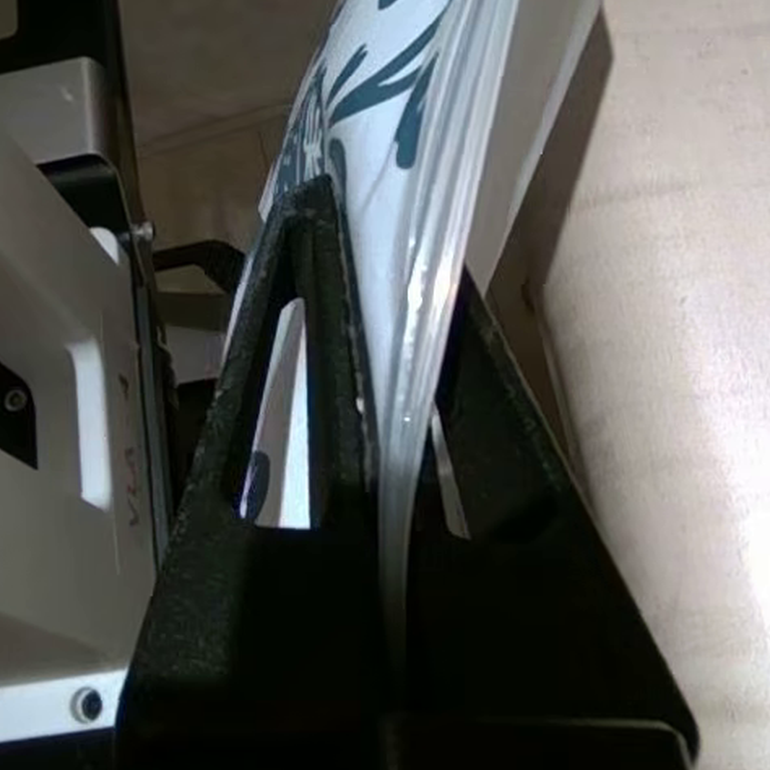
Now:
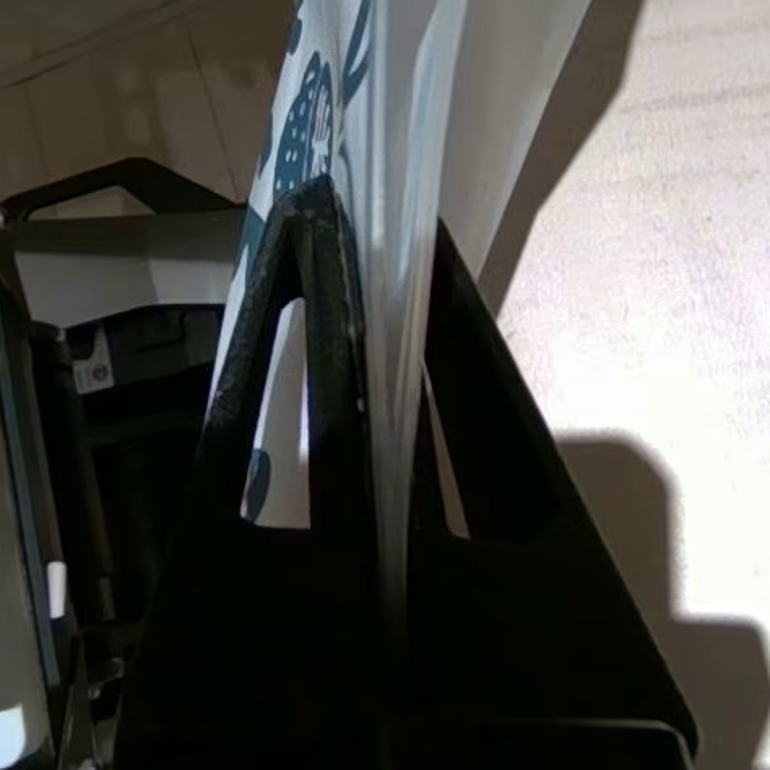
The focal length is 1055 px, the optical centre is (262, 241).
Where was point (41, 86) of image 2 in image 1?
hidden
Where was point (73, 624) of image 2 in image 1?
hidden
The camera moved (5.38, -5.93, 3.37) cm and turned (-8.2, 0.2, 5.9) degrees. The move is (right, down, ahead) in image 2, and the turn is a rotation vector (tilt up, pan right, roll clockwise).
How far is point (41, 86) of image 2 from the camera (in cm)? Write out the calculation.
In image 1: hidden, so can't triangulate
Depth by eye: about 120.0 cm
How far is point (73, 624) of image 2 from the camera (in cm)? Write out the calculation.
In image 1: hidden, so can't triangulate
Depth by eye: about 40.6 cm
